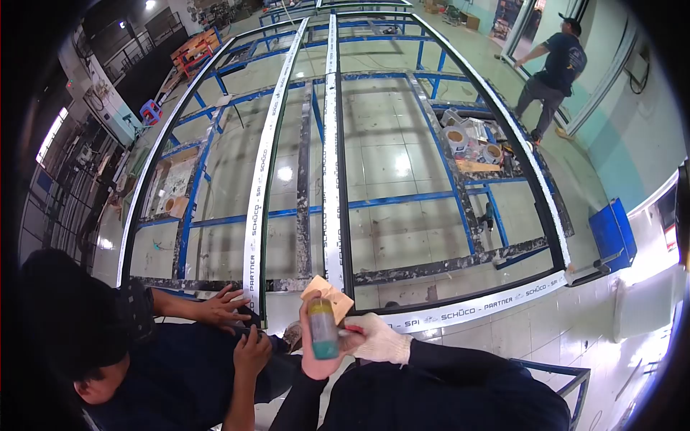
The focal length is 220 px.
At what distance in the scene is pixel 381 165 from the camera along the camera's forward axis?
1826 mm

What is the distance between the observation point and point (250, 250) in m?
0.67

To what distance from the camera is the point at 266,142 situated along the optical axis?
2.820 ft

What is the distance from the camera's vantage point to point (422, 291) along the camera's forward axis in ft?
4.66

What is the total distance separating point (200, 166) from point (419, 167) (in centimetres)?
162.3

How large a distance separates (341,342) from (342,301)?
0.07m

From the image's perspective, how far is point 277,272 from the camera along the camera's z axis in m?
1.50

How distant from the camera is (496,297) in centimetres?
57.2

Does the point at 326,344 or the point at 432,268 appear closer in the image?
the point at 326,344

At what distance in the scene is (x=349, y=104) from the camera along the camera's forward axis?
2.19m

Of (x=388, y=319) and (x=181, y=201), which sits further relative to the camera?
(x=181, y=201)

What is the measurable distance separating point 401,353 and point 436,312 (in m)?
0.28

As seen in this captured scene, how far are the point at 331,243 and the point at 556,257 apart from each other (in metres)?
0.93

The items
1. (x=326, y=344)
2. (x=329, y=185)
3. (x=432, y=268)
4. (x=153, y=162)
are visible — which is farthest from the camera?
(x=153, y=162)

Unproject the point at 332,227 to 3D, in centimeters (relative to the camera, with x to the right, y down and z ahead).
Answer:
(-7.3, 3.8, 69.3)

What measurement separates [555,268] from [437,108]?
0.98m

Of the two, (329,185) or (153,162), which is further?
(153,162)

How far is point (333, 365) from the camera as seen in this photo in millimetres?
290

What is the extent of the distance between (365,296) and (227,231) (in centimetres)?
121.1

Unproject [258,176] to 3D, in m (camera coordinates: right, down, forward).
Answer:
(-0.375, -0.152, 0.786)

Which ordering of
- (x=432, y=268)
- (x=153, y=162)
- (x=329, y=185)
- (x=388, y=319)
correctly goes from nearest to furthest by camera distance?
1. (x=388, y=319)
2. (x=432, y=268)
3. (x=329, y=185)
4. (x=153, y=162)

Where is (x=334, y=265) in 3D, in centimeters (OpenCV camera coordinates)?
(-6.4, 14.9, 64.4)

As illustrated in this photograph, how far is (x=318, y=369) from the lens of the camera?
0.28m
